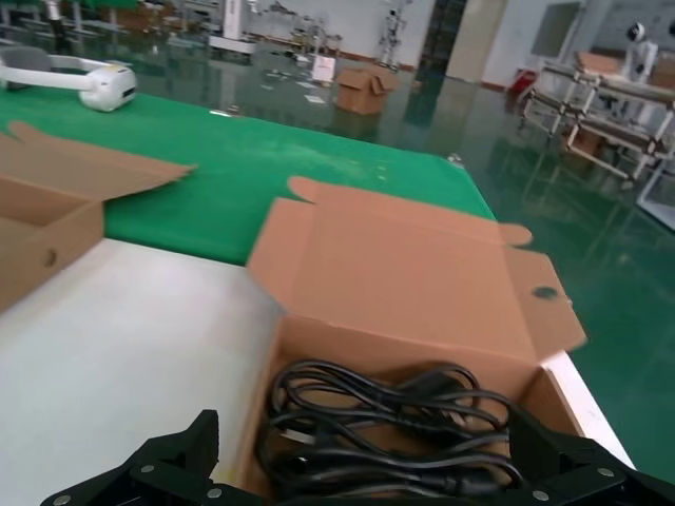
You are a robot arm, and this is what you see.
What is the distance between the camera and the point at 341,338, in m? Leave out the unit.
0.358
So how far away from us is the point at 280,101 in this picture, in m? Leave out the unit.
3.680
Which is nearest the camera out of the point at 465,148 and the point at 256,271?
point at 256,271
Which is closer to the camera if you compare the point at 474,85 and the point at 346,201?
point at 346,201
Please tell me the depth of the point at 147,178 as seen from the camera. I need it in m. Leave out the unit.
0.574
